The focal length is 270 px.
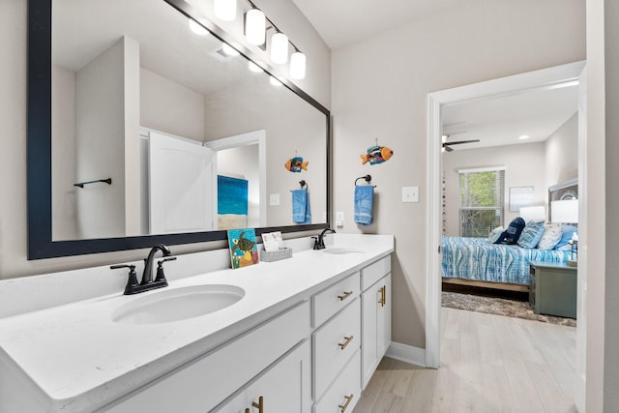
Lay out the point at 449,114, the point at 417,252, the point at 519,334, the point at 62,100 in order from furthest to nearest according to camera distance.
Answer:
the point at 449,114
the point at 519,334
the point at 417,252
the point at 62,100

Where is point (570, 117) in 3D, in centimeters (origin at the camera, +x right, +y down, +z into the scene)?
(393, -134, 412)

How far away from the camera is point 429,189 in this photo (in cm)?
199

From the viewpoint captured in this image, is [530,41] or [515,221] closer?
[530,41]

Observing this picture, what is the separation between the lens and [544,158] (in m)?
5.35

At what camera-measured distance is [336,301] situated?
1243 millimetres

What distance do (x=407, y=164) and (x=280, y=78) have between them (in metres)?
1.12

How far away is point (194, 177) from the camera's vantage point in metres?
1.28

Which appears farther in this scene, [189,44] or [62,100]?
[189,44]

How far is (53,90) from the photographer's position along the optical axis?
84cm

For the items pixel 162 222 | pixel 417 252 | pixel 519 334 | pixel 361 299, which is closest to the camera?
pixel 162 222

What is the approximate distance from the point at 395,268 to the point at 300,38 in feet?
6.25

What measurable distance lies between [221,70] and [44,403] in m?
1.42

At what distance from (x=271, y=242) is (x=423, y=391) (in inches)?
52.7

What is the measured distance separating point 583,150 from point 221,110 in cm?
197

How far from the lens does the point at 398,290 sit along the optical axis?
212 centimetres

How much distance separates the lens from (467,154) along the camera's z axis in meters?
6.06

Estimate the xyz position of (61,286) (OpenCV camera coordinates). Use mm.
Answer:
(-741, 240, 817)

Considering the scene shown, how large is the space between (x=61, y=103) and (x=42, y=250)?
1.48 feet

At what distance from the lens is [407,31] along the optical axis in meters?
2.12

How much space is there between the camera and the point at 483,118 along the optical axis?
4152 mm

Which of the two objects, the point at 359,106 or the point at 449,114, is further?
the point at 449,114

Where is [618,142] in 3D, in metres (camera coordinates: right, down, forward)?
(1.01, -0.21, 0.89)
